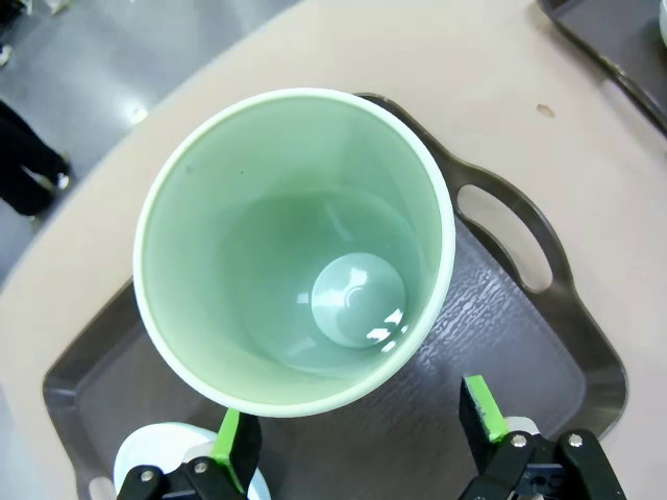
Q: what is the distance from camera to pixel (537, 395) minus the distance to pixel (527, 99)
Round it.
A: -2 inches.
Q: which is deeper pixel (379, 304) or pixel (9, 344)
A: Pixel (9, 344).
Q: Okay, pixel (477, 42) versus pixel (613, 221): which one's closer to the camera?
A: Pixel (613, 221).
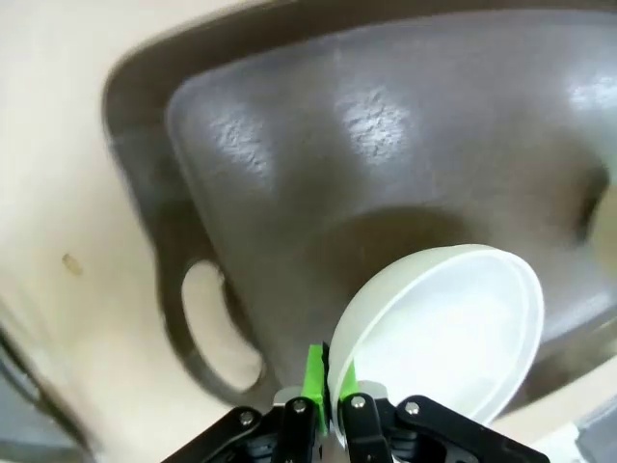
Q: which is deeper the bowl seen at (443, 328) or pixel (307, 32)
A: The bowl seen at (443, 328).
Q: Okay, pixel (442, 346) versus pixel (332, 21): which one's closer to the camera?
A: Pixel (332, 21).
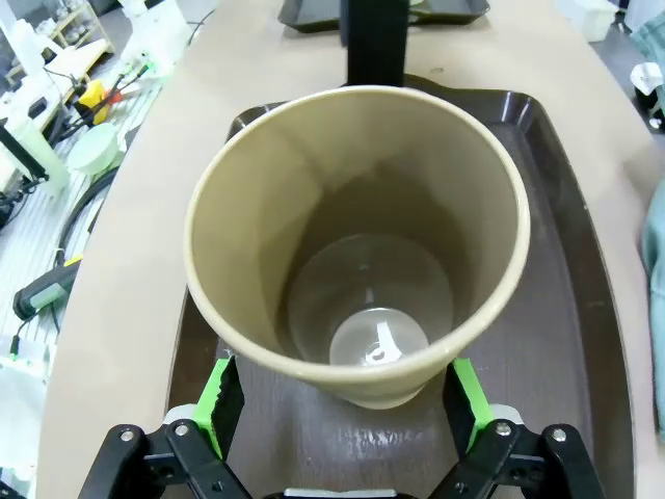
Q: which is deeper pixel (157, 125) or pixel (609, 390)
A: Pixel (157, 125).
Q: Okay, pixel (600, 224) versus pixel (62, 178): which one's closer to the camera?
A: Pixel (600, 224).
